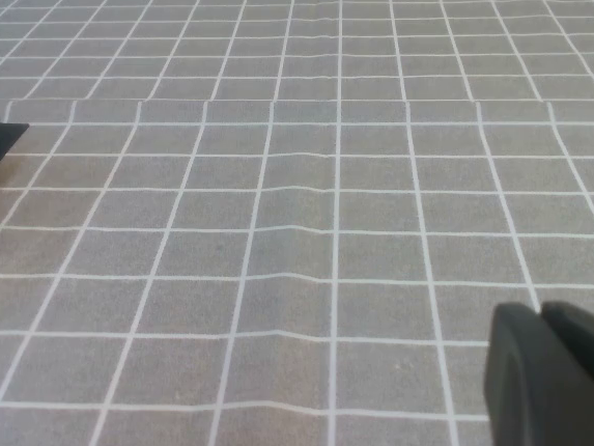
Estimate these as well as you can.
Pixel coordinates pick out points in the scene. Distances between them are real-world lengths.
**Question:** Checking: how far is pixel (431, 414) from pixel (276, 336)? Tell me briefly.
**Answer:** Pixel (431, 414) and pixel (276, 336) sit about 3.1 inches from each other.

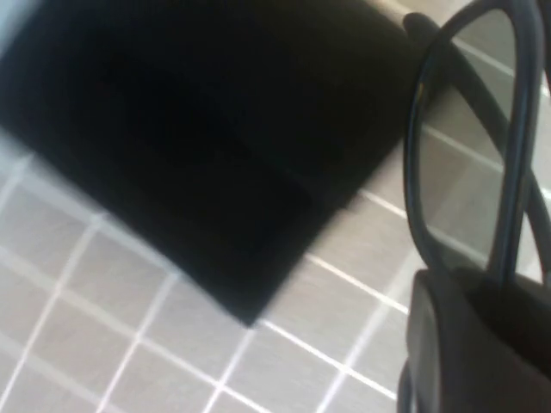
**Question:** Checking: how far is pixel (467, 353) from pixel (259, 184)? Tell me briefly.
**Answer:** Pixel (467, 353) and pixel (259, 184) sit about 6.9 inches from each other.

